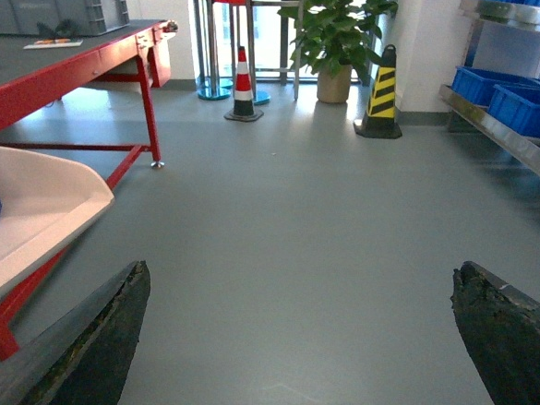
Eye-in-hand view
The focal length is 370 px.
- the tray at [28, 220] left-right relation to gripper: left
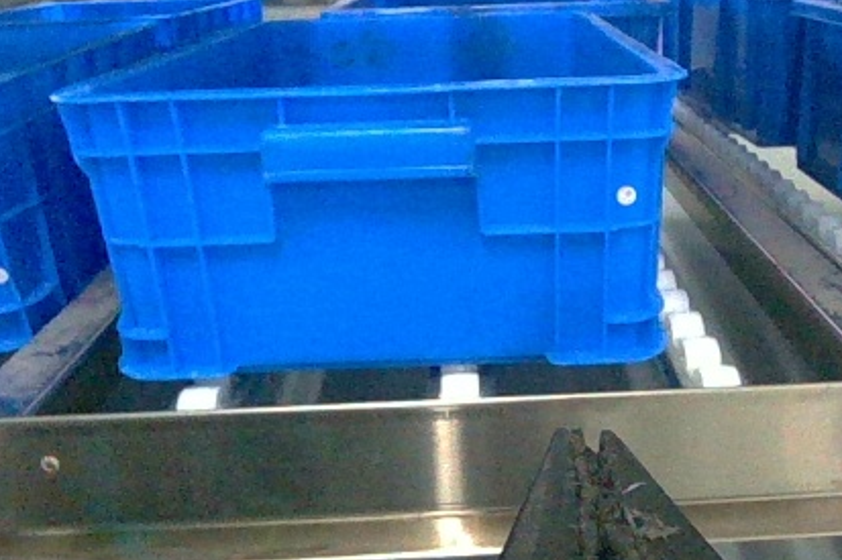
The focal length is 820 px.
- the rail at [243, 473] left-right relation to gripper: left
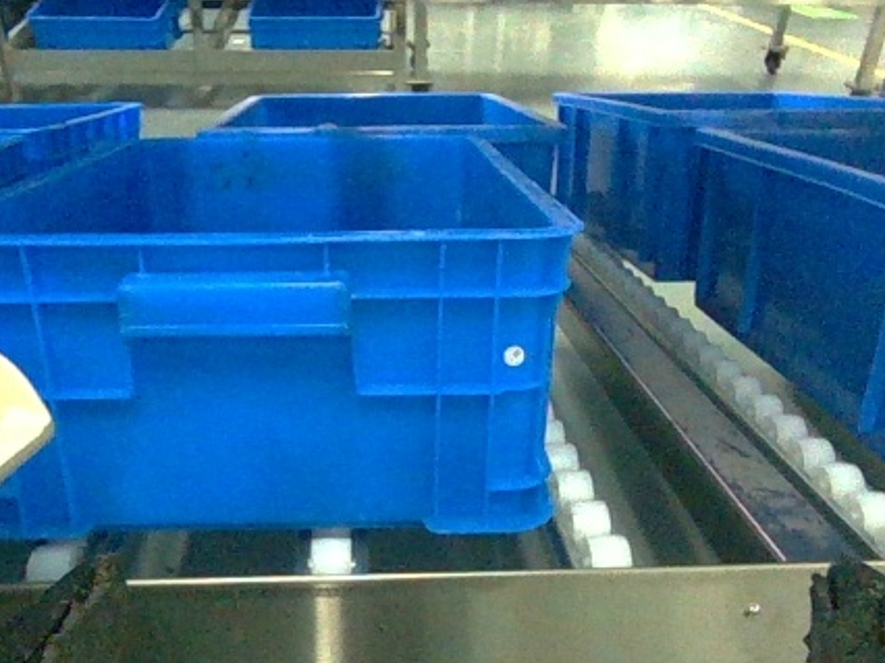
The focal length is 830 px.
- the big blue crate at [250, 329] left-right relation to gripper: left
